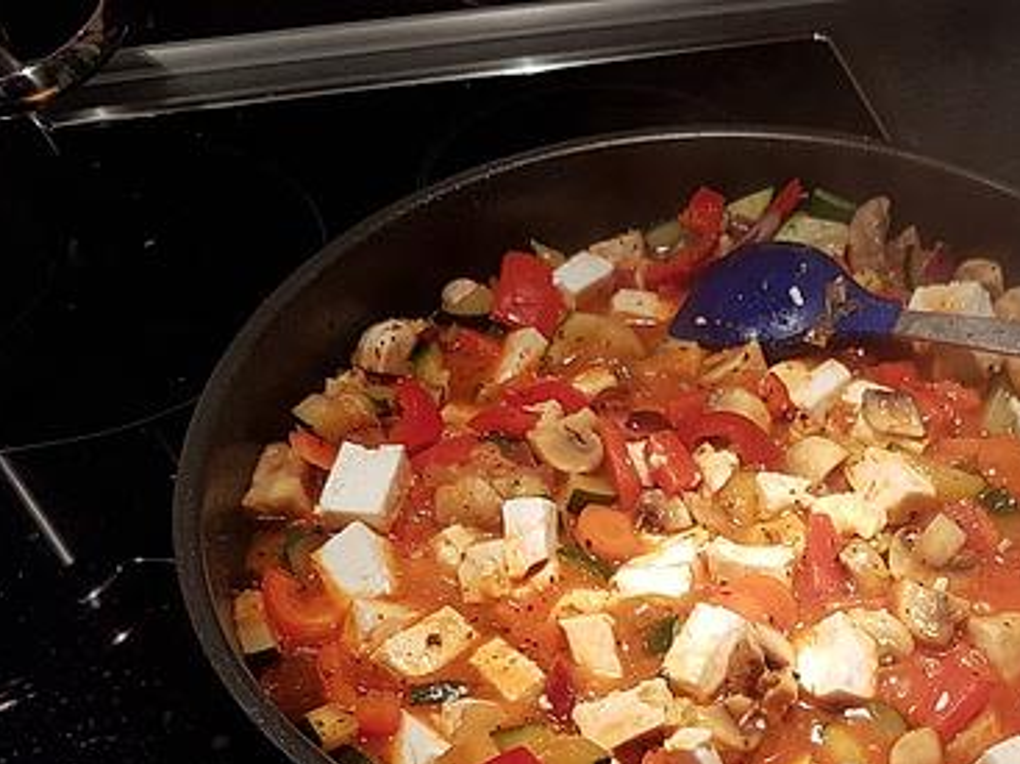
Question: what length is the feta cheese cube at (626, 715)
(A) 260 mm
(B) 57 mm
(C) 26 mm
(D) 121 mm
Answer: C

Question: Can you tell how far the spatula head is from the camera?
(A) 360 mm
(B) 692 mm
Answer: B

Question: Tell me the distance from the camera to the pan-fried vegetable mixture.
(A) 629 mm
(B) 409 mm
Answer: A

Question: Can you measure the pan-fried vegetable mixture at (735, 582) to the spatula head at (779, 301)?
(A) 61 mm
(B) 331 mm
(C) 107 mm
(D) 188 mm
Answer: C

